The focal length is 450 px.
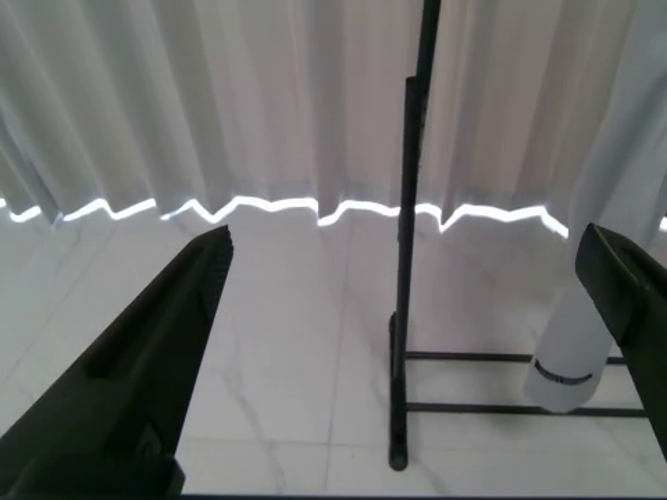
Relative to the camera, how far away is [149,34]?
1.262 metres

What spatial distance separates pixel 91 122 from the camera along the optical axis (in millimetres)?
1430

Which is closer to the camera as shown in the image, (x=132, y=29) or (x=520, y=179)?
(x=132, y=29)

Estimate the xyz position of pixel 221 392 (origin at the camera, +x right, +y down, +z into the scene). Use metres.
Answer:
(-0.268, 0.346, 1.111)

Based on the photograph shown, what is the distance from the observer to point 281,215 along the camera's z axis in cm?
163.4

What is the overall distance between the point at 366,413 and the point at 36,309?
0.981 meters

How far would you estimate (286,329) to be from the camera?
4.087 feet

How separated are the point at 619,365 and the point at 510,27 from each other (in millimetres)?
950

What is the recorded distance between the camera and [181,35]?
1281mm

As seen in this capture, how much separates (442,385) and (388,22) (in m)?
0.982

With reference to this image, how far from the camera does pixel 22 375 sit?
116.5 cm

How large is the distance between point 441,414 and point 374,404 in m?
0.158

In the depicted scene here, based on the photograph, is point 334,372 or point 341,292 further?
point 341,292

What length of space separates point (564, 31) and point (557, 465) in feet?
3.650

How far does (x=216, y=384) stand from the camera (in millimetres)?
1128

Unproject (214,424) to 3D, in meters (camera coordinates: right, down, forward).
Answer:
(-0.269, 0.399, 1.048)

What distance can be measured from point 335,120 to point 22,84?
35.18 inches

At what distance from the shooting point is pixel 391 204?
1.646 metres

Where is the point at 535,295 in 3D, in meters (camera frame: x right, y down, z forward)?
(0.602, 0.135, 1.295)

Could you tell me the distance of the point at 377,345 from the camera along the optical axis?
1190 mm

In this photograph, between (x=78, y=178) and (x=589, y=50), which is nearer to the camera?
(x=589, y=50)
